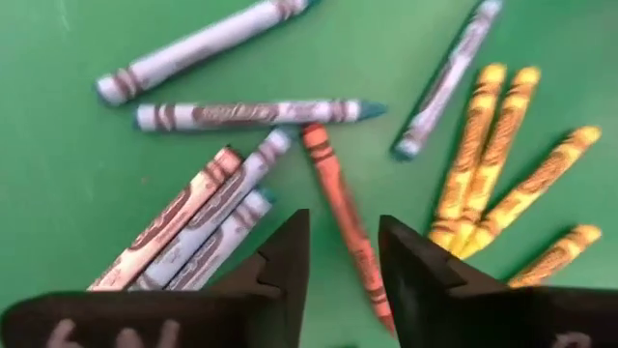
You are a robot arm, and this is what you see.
### If a curtain were drawn across the photo starting from the right edge, would the yellow crayon at [519, 198] be hidden before the centre is?
yes

### Could a small leftward step, from the camera's view, help line the gripper up with the brown crayon at [172, 218]?
yes

### In image coordinates where y increases downward, which object has the smaller y value: the orange crayon at [316, 141] or the yellow crayon at [519, 198]?
the orange crayon

### A vertical partition drawn in the image halfway between the brown crayon at [172, 218] and the orange crayon at [316, 141] splits the picture in two. Which part holds the brown crayon at [172, 218]: right or left?
left

### Poking the yellow crayon at [519, 198] so it moves toward the image's vertical centre line: right or left side?
right

